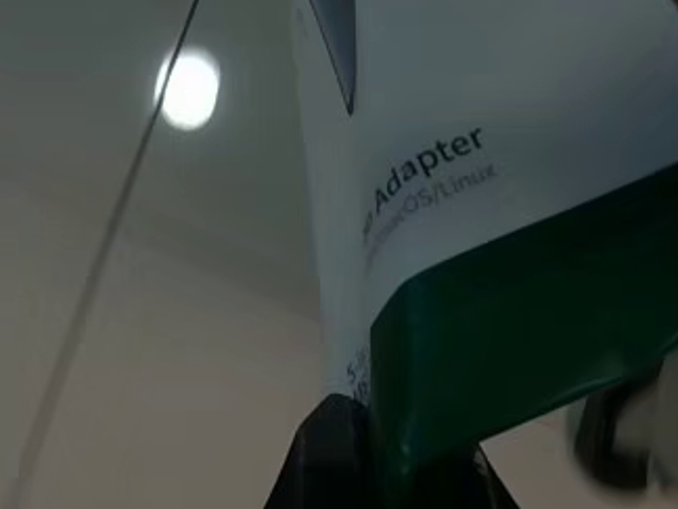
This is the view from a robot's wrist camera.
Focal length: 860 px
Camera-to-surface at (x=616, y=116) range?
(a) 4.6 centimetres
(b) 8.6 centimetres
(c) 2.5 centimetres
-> (b) 8.6 centimetres
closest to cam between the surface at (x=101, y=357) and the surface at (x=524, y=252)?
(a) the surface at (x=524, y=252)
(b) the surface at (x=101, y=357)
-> (a) the surface at (x=524, y=252)
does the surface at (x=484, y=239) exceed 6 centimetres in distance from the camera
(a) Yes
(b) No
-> (a) Yes
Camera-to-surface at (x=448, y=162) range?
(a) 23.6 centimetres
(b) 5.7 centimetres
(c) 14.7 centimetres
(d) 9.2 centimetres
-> (d) 9.2 centimetres
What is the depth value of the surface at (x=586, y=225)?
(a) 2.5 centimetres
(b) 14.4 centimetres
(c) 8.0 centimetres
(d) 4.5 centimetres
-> (c) 8.0 centimetres
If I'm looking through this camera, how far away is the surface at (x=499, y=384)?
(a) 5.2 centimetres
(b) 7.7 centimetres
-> (b) 7.7 centimetres
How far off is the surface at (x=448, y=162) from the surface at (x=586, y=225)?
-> 1.8 centimetres.
